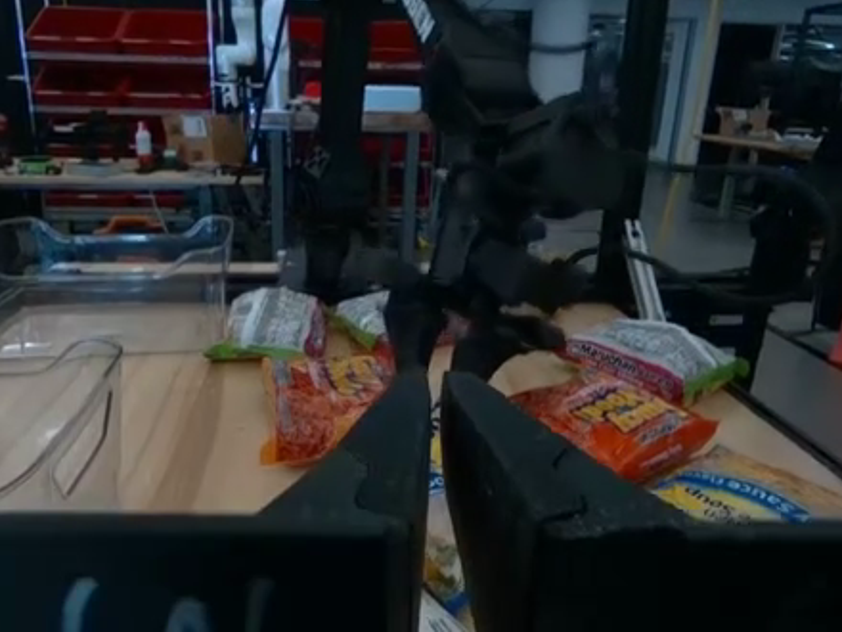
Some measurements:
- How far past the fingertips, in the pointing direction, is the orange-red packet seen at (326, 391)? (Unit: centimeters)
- ~34.5 cm
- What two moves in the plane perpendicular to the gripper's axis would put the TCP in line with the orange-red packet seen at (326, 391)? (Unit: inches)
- 2.4 in to the left / 7.4 in down
